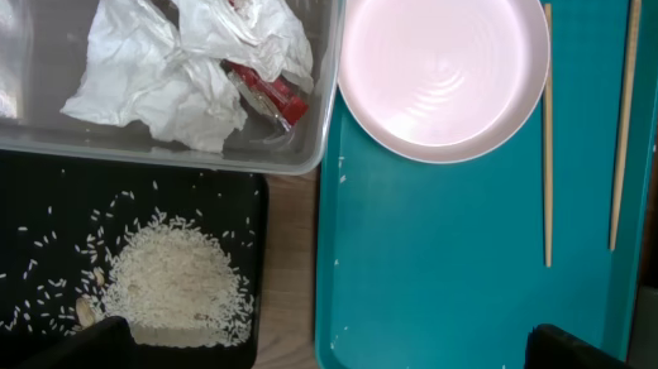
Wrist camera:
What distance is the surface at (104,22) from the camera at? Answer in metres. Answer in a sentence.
That's 0.337 meters.
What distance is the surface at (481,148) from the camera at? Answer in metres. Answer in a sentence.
That's 0.370 meters.
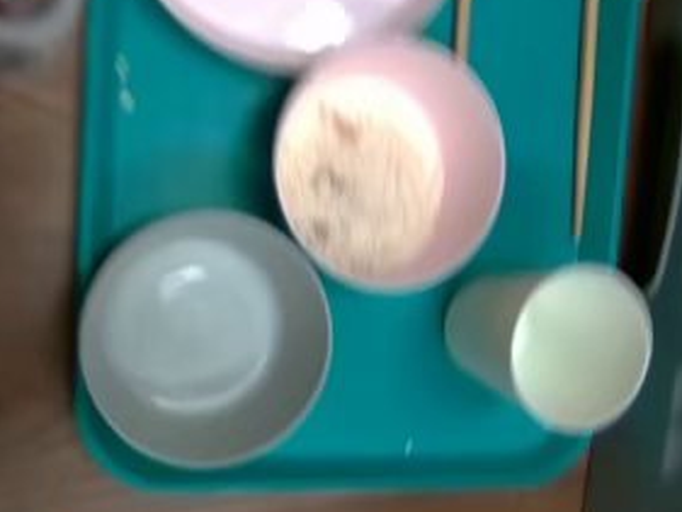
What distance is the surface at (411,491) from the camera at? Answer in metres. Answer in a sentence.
That's 0.462 meters.
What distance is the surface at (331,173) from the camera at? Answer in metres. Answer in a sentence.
That's 0.414 meters.
